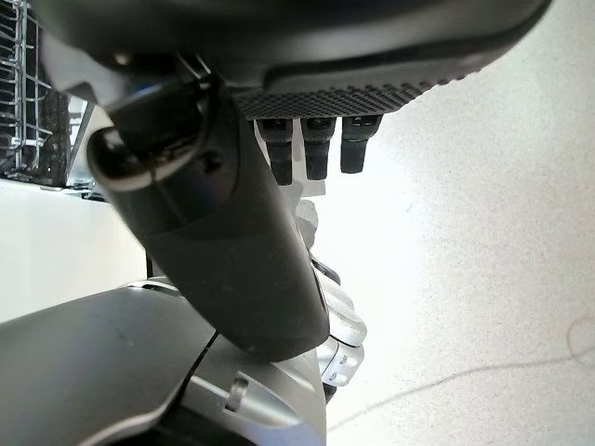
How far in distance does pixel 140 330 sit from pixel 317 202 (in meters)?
0.597

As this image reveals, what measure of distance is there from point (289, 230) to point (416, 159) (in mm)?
638

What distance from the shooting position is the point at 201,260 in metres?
0.063

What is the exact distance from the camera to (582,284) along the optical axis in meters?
0.551

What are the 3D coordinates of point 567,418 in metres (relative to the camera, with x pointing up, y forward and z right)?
(-0.365, 0.539, 0.527)

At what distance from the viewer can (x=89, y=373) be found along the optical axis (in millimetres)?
70

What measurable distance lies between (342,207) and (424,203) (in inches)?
6.96

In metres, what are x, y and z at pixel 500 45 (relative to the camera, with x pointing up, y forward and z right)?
(0.033, 0.049, 0.036)

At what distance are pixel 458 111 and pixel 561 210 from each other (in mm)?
291

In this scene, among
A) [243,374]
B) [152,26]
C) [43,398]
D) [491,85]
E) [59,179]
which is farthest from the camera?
[491,85]

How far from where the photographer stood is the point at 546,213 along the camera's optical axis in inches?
22.64

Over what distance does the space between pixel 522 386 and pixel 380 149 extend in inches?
22.30

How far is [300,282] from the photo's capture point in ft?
0.276

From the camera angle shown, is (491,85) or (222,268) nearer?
(222,268)

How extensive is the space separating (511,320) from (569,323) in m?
0.102

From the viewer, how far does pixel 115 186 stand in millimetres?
50

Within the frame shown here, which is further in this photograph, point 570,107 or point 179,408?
point 570,107

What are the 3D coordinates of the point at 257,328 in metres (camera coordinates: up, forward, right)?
(-0.029, 0.086, -0.012)

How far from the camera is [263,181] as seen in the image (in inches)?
2.49

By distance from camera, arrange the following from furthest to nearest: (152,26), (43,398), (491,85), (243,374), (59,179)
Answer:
(491,85)
(59,179)
(243,374)
(43,398)
(152,26)

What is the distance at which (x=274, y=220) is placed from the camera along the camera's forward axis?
0.068 m

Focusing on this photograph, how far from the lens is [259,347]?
0.306 feet

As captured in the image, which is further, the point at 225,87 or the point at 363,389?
the point at 363,389
